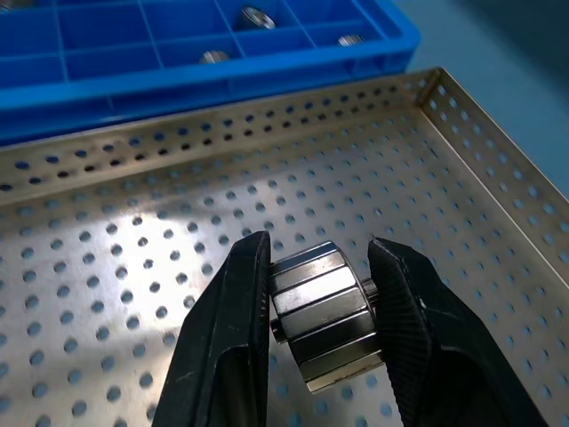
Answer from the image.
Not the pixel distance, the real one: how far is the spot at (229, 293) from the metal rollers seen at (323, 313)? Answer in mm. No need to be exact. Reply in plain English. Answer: They're about 27 millimeters apart.
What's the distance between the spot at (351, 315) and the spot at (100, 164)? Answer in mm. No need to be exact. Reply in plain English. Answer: It's about 184 millimeters.
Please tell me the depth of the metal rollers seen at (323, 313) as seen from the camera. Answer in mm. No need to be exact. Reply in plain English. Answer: It's 85 millimeters away.
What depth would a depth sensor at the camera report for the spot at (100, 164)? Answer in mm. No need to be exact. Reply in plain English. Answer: Close to 207 millimeters.
